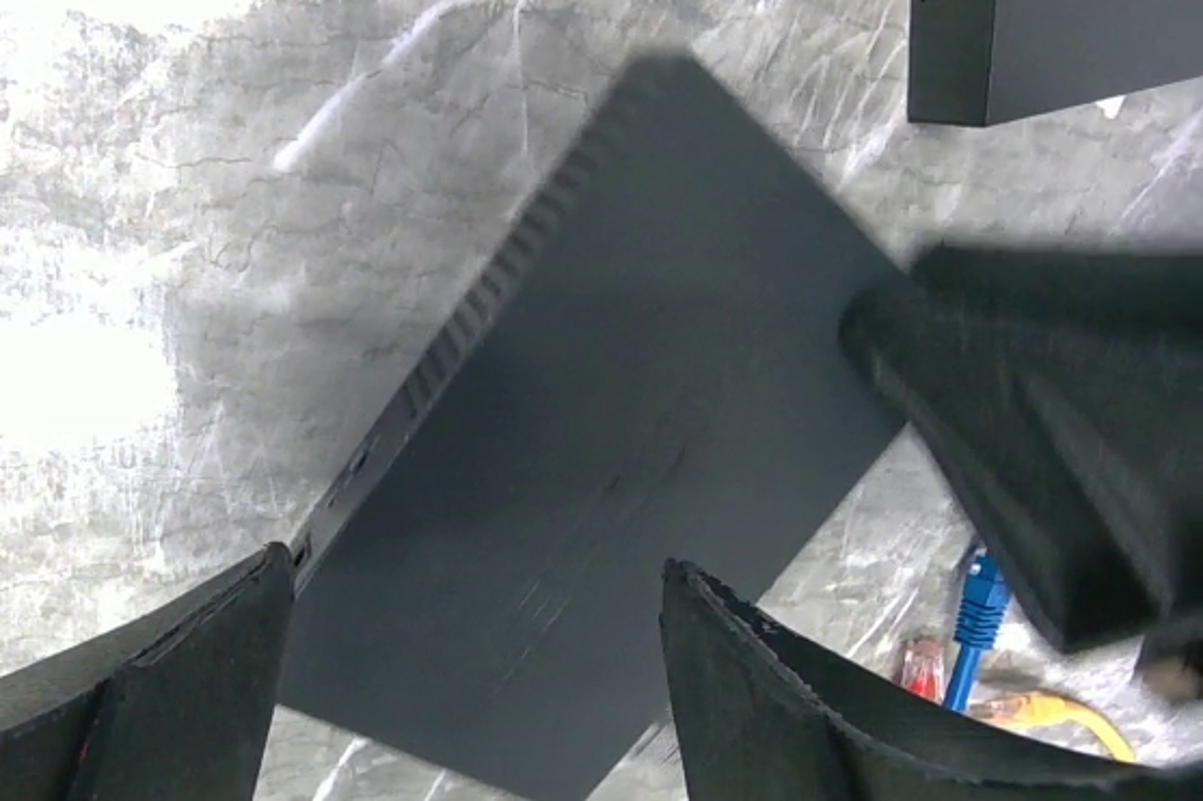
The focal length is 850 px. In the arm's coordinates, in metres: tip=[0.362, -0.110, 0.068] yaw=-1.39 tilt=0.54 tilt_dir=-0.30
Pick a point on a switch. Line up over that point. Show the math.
Switch: pixel (620, 493)
Spot straight below the gripper: (442, 502)
Gap right in the picture ~ 0.039 m
Gap up in the picture ~ -0.002 m
Picture right, in the arm's axes = (cos(yaw), sin(yaw)) = (cos(-1.39), sin(-1.39)) = (0.180, -0.984)
Picture up, in the arm's axes = (-sin(yaw), cos(yaw)) = (0.984, 0.180)
Move = gap right * picture right + gap up * picture up = 0.039 * (0.180, -0.984) + (-0.002) * (0.984, 0.180) = (0.005, -0.039) m
New position = tip + move = (0.362, -0.110) + (0.005, -0.039) = (0.367, -0.149) m
Length of the move = sqrt(0.005**2 + (-0.039)**2) = 0.039 m
Lined up already (within 0.02 m)? 0.039 >= 0.02, so no
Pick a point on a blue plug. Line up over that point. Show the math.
Blue plug: pixel (981, 601)
Spot straight below the gripper: (442, 502)
Gap right in the picture ~ 0.163 m
Gap up in the picture ~ -0.056 m
Picture right, in the arm's axes = (cos(yaw), sin(yaw)) = (cos(-1.39), sin(-1.39)) = (0.180, -0.984)
Picture up, in the arm's axes = (-sin(yaw), cos(yaw)) = (0.984, 0.180)
Move = gap right * picture right + gap up * picture up = 0.163 * (0.180, -0.984) + (-0.056) * (0.984, 0.180) = (-0.026, -0.170) m
New position = tip + move = (0.362, -0.110) + (-0.026, -0.170) = (0.336, -0.280) m
Length of the move = sqrt((-0.026)**2 + (-0.170)**2) = 0.172 m
Lined up already (within 0.02 m)? 0.172 >= 0.02, so no
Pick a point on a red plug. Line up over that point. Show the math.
Red plug: pixel (921, 666)
Spot straight below the gripper: (442, 502)
Gap right in the picture ~ 0.155 m
Gap up in the picture ~ -0.085 m
Picture right, in the arm's axes = (cos(yaw), sin(yaw)) = (cos(-1.39), sin(-1.39)) = (0.180, -0.984)
Picture up, in the arm's axes = (-sin(yaw), cos(yaw)) = (0.984, 0.180)
Move = gap right * picture right + gap up * picture up = 0.155 * (0.180, -0.984) + (-0.085) * (0.984, 0.180) = (-0.056, -0.168) m
New position = tip + move = (0.362, -0.110) + (-0.056, -0.168) = (0.306, -0.278) m
Length of the move = sqrt((-0.056)**2 + (-0.168)**2) = 0.177 m
Lined up already (within 0.02 m)? 0.177 >= 0.02, so no
